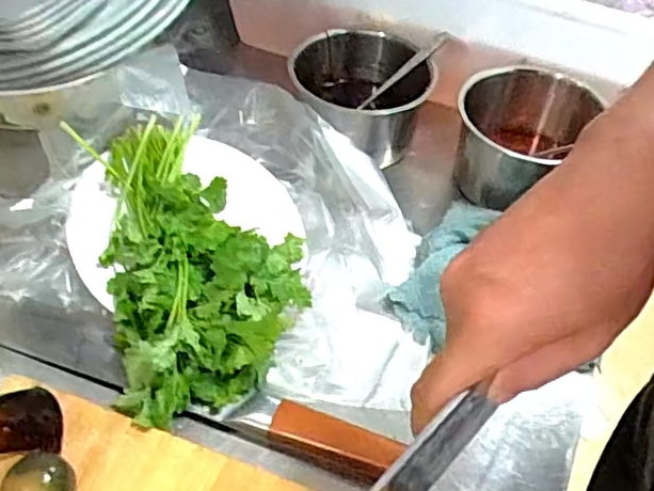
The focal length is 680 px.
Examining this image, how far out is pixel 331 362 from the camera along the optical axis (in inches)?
19.03

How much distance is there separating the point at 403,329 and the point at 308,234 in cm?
11.4

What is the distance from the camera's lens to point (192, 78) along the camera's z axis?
657 millimetres

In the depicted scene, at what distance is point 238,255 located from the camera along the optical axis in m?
0.461

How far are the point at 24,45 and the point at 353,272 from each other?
13.44 inches

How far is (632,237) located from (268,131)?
0.423 meters

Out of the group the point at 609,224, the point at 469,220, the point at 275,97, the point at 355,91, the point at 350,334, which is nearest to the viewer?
the point at 609,224

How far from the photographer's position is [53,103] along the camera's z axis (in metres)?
0.573

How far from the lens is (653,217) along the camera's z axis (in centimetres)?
26.3

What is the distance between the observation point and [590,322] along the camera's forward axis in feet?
0.865

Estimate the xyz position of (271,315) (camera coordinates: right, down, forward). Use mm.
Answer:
(-36, 46, 443)

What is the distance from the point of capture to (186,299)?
1.532ft

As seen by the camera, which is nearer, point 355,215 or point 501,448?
point 501,448

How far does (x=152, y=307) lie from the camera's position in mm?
456

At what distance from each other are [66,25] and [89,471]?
0.388 metres

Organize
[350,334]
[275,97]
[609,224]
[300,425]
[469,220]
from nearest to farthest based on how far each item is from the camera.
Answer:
1. [609,224]
2. [300,425]
3. [350,334]
4. [469,220]
5. [275,97]

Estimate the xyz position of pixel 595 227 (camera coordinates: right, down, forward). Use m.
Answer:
(0.105, -0.007, 0.264)

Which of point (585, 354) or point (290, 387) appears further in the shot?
point (290, 387)

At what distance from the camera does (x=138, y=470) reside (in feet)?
1.339

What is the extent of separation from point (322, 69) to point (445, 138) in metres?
0.143

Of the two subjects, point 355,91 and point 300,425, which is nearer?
point 300,425

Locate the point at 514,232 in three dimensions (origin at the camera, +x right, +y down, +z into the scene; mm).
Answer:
(76, -5, 276)

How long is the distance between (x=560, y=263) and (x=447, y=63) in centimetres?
41.0
